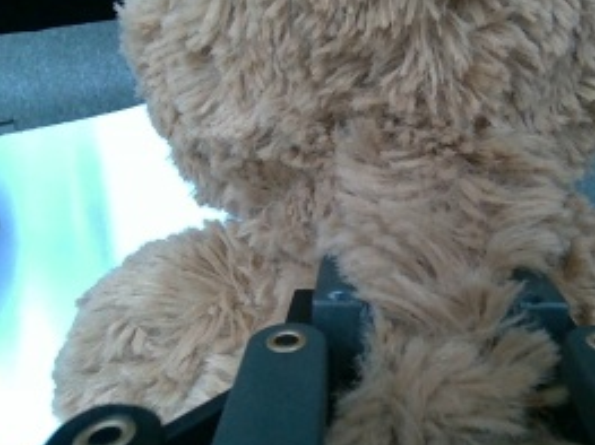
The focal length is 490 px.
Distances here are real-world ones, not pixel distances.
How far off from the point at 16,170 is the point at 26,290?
0.407ft

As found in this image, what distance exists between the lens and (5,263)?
0.477m

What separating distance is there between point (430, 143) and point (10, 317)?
1.525ft

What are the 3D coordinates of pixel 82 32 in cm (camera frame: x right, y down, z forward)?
(-58.5, -52.5, 145.0)

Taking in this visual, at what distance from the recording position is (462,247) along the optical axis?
0.084 m

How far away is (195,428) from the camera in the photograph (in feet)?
0.221

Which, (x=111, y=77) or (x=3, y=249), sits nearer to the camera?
(x=3, y=249)

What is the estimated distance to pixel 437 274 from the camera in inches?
3.23

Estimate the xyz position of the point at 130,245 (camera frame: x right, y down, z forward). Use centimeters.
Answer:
(-15.1, 2.1, 47.7)

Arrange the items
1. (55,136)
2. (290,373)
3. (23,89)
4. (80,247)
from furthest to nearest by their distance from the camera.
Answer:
(23,89), (55,136), (80,247), (290,373)

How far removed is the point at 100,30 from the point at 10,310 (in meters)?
1.204

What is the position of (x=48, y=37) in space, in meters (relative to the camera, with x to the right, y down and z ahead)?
(-0.671, -0.507, 1.449)

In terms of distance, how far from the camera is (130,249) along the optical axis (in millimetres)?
475

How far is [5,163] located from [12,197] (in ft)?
0.128

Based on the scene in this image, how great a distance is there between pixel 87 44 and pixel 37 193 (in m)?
1.090

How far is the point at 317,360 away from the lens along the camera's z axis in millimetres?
68

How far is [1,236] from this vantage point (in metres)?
0.487

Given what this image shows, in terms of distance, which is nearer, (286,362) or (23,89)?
(286,362)

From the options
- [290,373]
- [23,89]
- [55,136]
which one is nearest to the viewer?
[290,373]

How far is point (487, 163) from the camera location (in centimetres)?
8.7

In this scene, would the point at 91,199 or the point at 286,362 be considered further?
the point at 91,199

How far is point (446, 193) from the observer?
0.286 feet

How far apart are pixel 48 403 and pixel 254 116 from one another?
0.415 m
